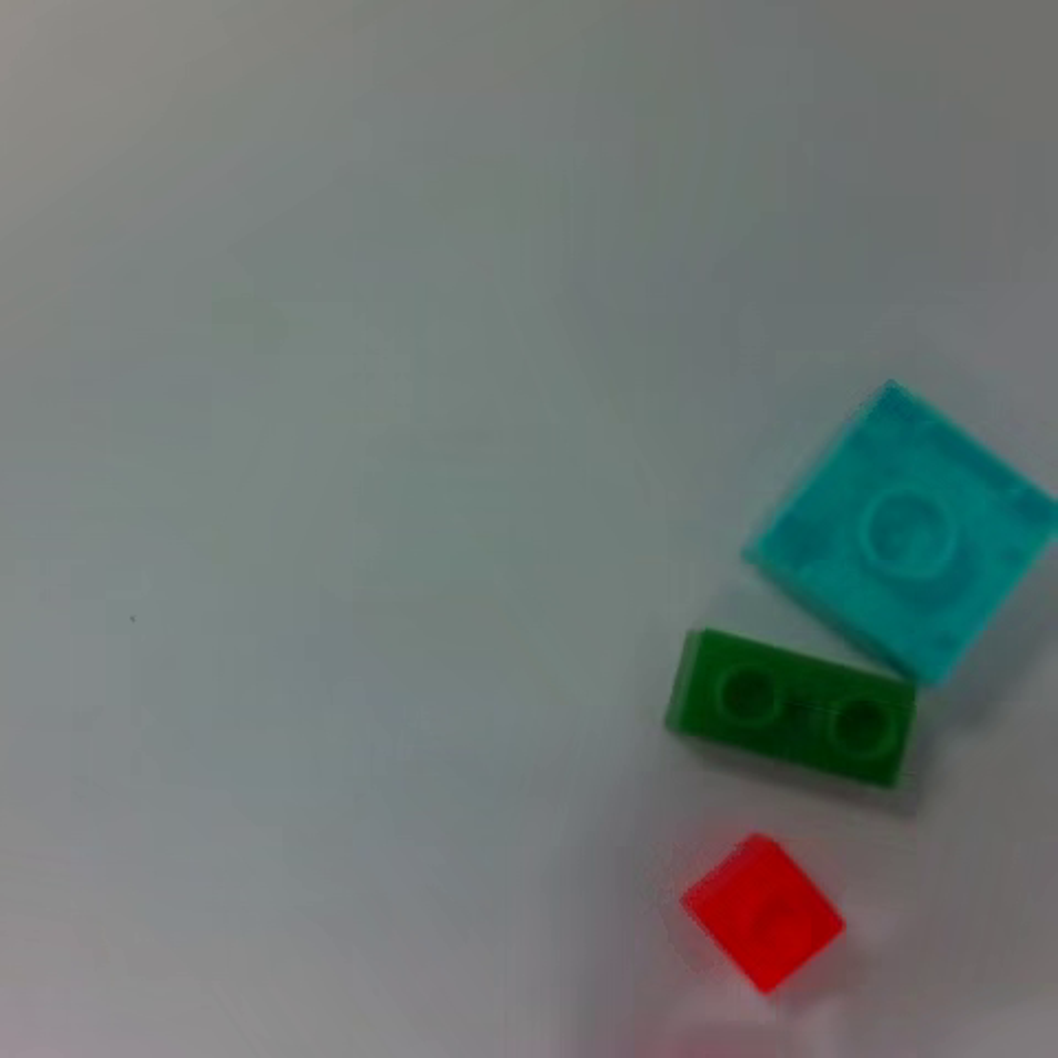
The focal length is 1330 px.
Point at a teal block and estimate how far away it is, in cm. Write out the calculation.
Position in the image: (904, 532)
Opposite edges: (815, 466), (1001, 608)
Apparent size = √((1001 - 815)² + (608 - 466)²) = 234 px
Real size ≈ 3.3 cm
Distance from the camera = focal length · real size / apparent size = 1330 · 3.3 / 234 = 18.8 cm
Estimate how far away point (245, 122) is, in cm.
21.4
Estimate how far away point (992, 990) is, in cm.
20.0
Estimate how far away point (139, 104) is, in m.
0.215
